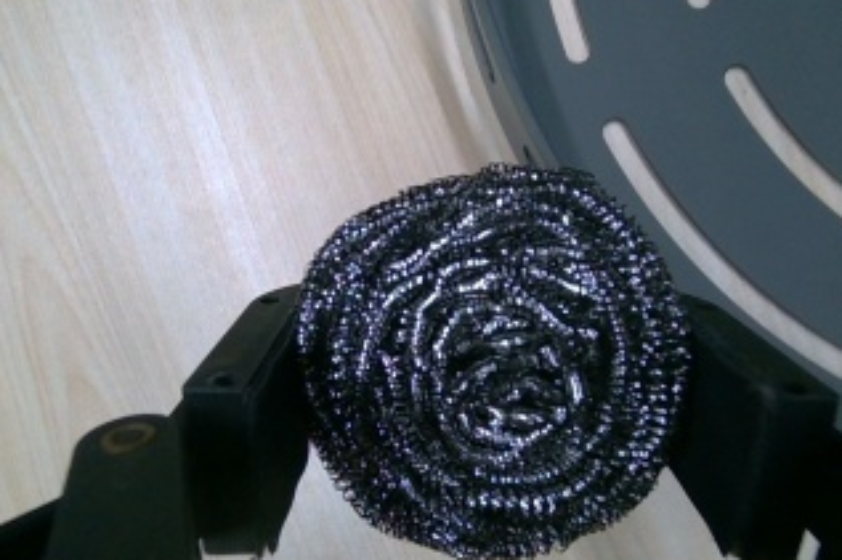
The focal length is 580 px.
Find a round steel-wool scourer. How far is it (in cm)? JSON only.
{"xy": [495, 319], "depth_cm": 6.3}
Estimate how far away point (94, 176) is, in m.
0.195
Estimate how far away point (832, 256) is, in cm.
17.5
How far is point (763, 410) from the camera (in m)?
0.062
